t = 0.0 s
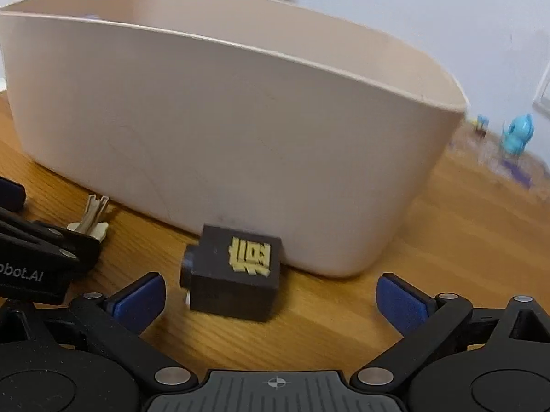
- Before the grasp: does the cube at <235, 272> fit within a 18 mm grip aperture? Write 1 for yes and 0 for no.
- 0
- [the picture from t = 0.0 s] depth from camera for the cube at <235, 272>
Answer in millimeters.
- 145 mm
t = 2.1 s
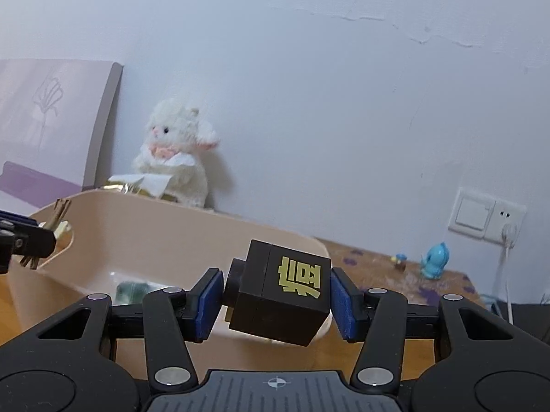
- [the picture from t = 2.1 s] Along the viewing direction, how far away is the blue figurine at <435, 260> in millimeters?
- 586 mm
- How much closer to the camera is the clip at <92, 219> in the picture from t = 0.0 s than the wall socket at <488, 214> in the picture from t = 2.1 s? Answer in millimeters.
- 426 mm
